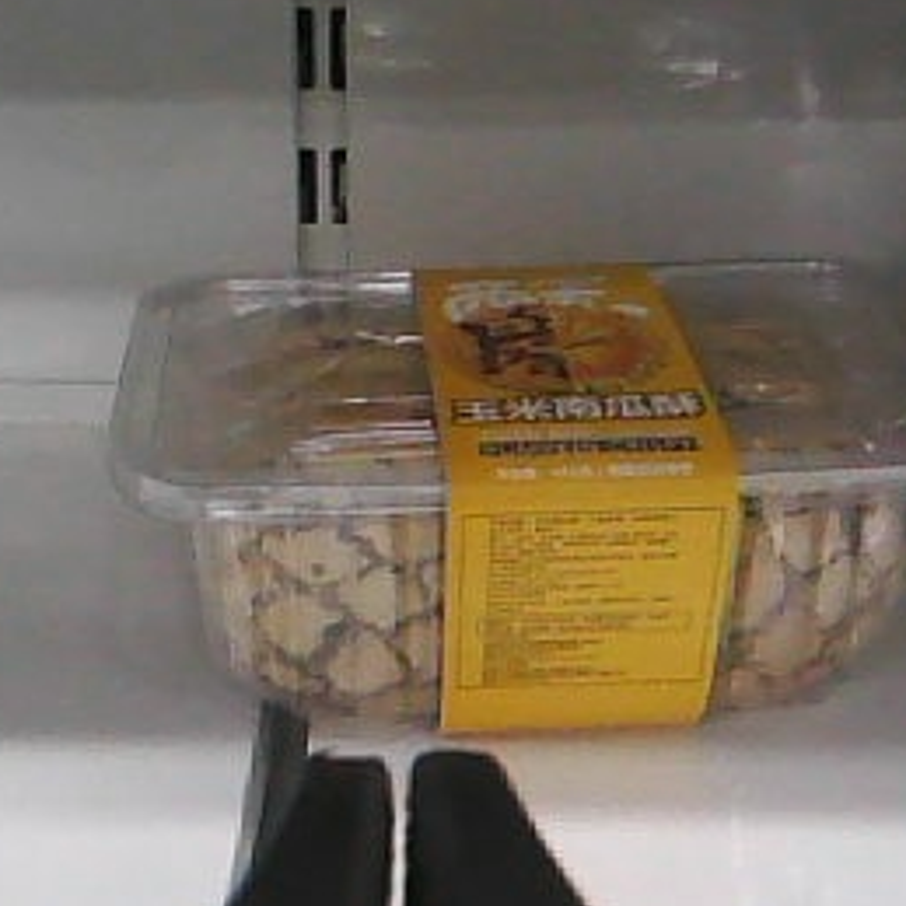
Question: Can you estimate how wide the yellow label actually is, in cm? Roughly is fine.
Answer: Approximately 7 cm.

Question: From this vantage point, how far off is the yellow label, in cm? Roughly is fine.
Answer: About 43 cm.

